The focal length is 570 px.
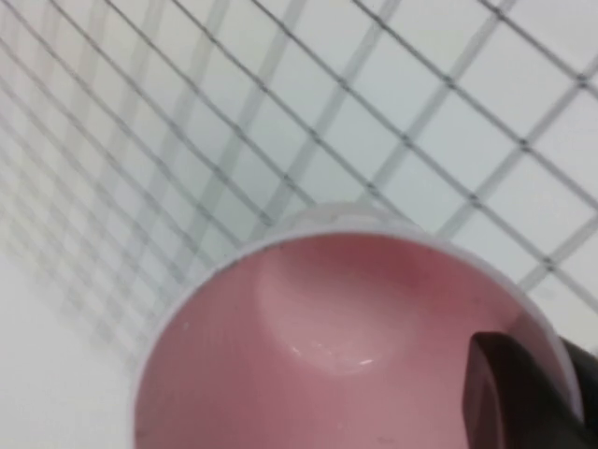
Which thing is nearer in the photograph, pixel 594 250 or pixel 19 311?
pixel 594 250

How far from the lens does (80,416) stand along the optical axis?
1.667 feet

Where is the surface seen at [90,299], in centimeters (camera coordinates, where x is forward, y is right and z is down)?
(52.9, -19.1, 5.8)

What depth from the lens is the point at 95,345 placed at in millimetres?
533

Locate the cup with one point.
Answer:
(327, 355)

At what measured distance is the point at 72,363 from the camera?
525 millimetres

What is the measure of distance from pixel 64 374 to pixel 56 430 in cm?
4.9

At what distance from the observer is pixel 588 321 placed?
0.922 feet

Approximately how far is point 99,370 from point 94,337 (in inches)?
1.29

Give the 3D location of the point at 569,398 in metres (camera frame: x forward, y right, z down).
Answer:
(0.093, 0.045, 0.026)

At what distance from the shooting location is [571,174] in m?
0.26

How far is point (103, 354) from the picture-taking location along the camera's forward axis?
0.53 m

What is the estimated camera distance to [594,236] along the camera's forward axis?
0.877 ft

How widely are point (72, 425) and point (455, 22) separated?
1.462 ft

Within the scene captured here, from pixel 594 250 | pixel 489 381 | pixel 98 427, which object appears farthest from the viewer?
pixel 98 427

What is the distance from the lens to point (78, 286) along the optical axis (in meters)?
0.53

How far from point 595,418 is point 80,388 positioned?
0.50 meters

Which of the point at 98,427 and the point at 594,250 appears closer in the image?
the point at 594,250
